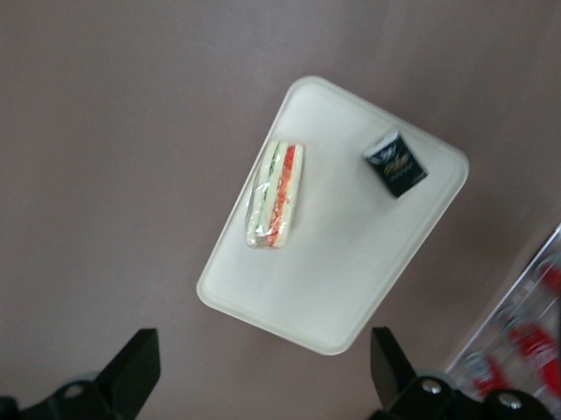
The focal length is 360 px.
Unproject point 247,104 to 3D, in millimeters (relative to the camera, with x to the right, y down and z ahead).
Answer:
(-42, -137, 467)

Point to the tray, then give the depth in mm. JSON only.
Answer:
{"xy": [352, 264], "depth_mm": 538}

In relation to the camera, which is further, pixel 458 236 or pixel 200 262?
pixel 200 262

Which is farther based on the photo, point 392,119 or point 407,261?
point 407,261

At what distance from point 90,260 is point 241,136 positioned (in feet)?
1.027

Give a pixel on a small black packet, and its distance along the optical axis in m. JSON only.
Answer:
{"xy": [396, 163], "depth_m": 0.450}

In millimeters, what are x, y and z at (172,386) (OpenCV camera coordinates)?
(-192, 317, 649)

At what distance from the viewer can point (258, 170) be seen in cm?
45.9

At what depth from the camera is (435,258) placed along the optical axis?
52.7cm

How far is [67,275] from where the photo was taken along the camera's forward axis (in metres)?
0.580

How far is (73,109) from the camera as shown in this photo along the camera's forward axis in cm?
48.5

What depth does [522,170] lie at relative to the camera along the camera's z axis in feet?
1.549

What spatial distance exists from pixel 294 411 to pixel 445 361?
0.279m

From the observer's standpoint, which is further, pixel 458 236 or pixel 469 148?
pixel 458 236

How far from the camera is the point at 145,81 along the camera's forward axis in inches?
18.35

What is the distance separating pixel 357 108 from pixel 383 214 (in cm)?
15.3

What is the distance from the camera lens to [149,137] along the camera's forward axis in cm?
49.2

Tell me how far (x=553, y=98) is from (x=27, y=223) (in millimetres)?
750

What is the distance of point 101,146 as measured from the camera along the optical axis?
1.642ft
